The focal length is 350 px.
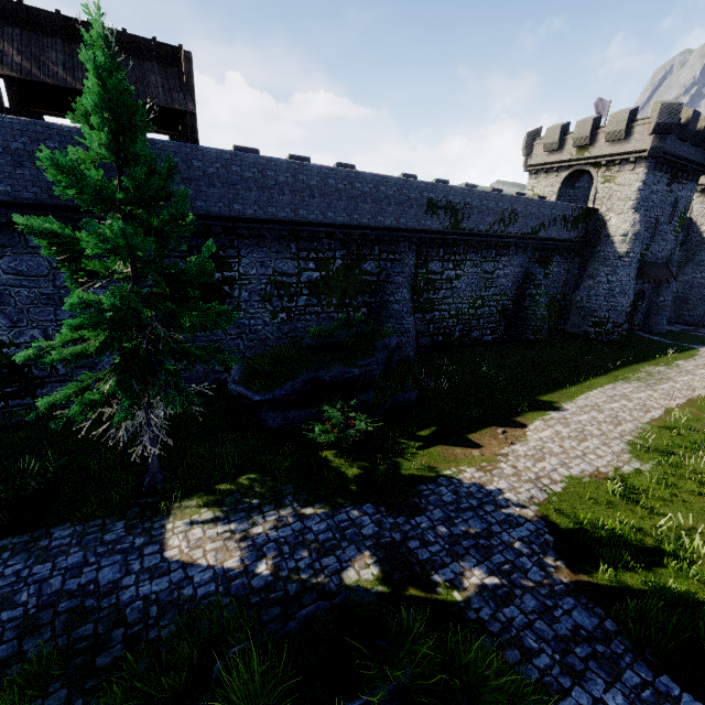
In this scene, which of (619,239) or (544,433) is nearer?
(544,433)

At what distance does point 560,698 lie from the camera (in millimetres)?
5777

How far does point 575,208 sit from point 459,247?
11908 mm

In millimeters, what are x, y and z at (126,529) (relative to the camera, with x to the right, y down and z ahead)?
(-5594, 4369, 8711)

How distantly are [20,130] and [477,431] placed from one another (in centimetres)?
1922

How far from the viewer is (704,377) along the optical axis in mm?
21375

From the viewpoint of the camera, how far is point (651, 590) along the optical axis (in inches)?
311

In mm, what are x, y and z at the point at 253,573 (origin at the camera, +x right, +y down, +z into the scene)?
(-2172, 4866, 7766)

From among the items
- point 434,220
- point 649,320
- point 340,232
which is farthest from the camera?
point 649,320

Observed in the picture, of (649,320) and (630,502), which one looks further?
(649,320)

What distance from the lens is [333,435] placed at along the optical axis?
11.6 m

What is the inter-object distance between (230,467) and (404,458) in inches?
224

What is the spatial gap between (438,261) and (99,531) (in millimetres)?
20973

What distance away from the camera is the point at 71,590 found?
727 centimetres

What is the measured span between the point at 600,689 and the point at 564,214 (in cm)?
2899

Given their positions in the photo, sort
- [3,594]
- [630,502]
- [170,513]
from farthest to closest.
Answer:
[630,502]
[170,513]
[3,594]

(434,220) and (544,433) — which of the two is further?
(434,220)

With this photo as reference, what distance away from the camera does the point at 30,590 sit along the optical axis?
7.20 meters

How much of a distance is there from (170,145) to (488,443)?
16738mm

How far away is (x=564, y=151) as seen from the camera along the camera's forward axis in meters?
30.3

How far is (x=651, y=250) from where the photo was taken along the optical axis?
3012cm

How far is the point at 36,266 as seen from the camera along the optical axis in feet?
42.7

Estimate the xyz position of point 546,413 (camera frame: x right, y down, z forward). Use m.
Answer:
(8.79, 2.76, 15.94)
